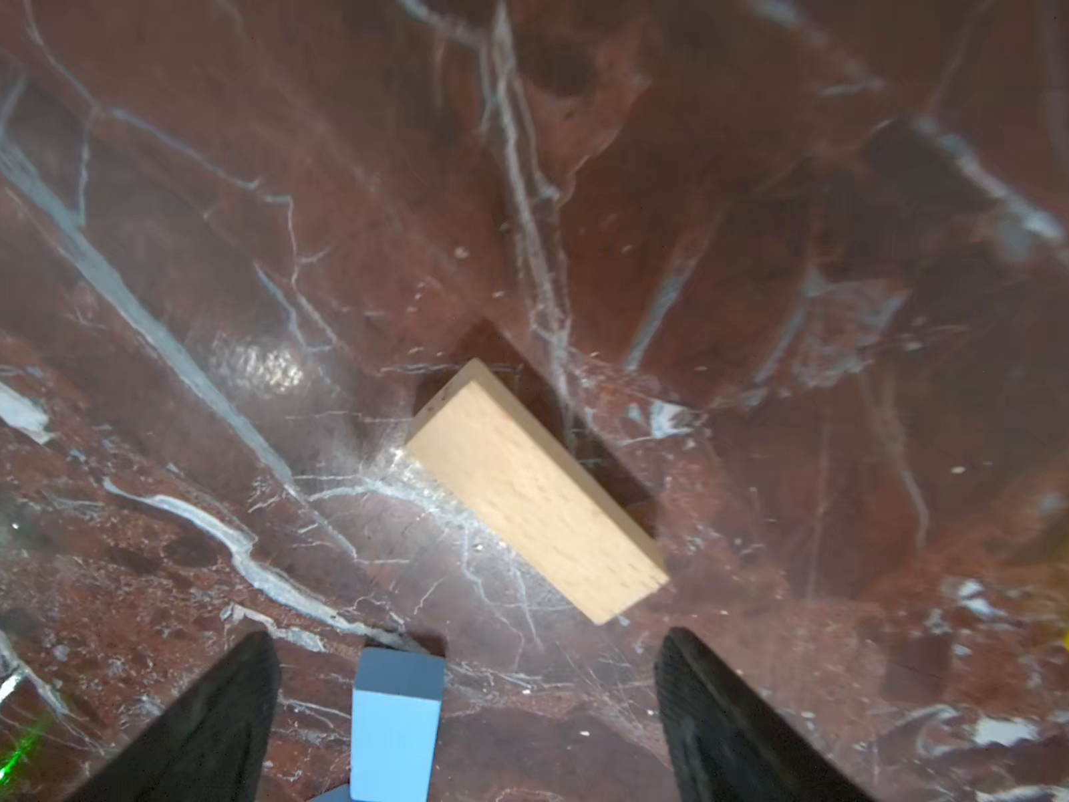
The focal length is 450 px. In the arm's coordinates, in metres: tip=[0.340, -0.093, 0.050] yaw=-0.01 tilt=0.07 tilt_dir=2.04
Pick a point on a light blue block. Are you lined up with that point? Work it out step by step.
Light blue block: at (397, 722)
Going straight down, the gripper lands at: (472, 520)
Error right in the image ≈ -0.024 m
Error up in the image ≈ -0.067 m
Image right, in the arm's axes = (cos(yaw), sin(yaw)) = (cos(-0.01), sin(-0.01)) = (1.000, -0.010)
Image up, in the arm's axes = (-sin(yaw), cos(yaw)) = (0.010, 1.000)
Move = error right × image right + error up × image up = -0.024 × (1.000, -0.010) + (-0.067) × (0.010, 1.000) = (-0.025, -0.067) m
Target = tip + move = (0.340, -0.093) + (-0.025, -0.067) = (0.315, -0.160) m
Length of the move = √((-0.025)² + (-0.067)²) = 0.072 m
Lined up (within 0.02 m)? 0.072 ≥ 0.02, so no
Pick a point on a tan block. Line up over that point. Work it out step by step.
Tan block: at (537, 489)
Going straight down, the gripper lands at: (472, 520)
Error right in the image ≈ 0.016 m
Error up in the image ≈ 0.020 m
Image right, in the arm's axes = (cos(yaw), sin(yaw)) = (cos(-0.01), sin(-0.01)) = (1.000, -0.010)
Image up, in the arm's axes = (-sin(yaw), cos(yaw)) = (0.010, 1.000)
Move = error right × image right + error up × image up = 0.016 × (1.000, -0.010) + 0.020 × (0.010, 1.000) = (0.016, 0.020) m
Target = tip + move = (0.340, -0.093) + (0.016, 0.020) = (0.356, -0.073) m
Length of the move = √(0.016² + 0.020²) = 0.026 m
Lined up before moving (within 0.02 m)? 0.026 ≥ 0.02, so no
